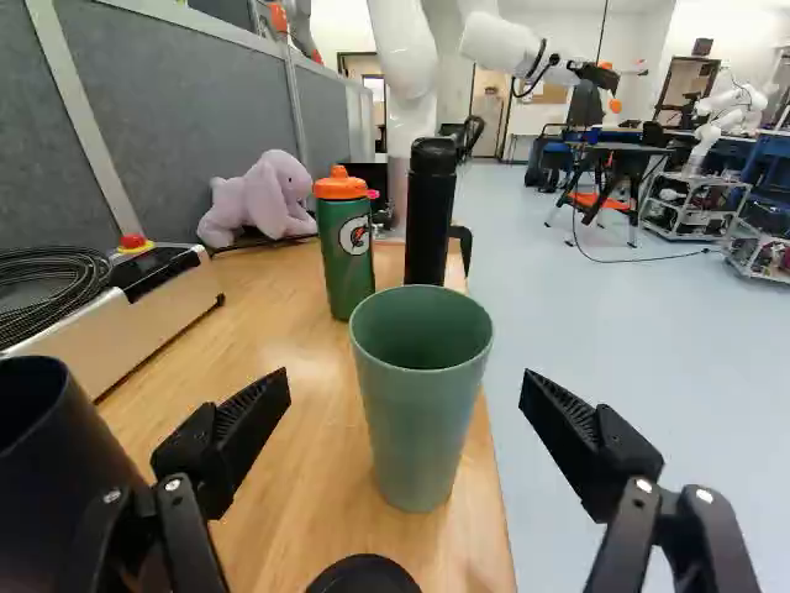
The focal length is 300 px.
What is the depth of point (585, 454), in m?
0.118
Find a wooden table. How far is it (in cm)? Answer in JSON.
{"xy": [309, 470], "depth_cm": 26.8}
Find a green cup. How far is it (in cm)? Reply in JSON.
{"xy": [421, 402], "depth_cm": 15.5}
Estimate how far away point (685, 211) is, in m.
2.692
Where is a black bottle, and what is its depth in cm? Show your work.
Pixel: (430, 216)
Edge pixels: (408, 208), (452, 212)
Apparent size = √((452 - 408)² + (212 - 208)²) = 44 px
Physical size ≈ 6.9 cm
Depth = focal length × physical size / apparent size = 300 × 6.9 / 44 = 47.0 cm
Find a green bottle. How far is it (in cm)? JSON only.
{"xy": [346, 253], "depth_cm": 41.2}
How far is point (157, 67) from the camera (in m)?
0.574
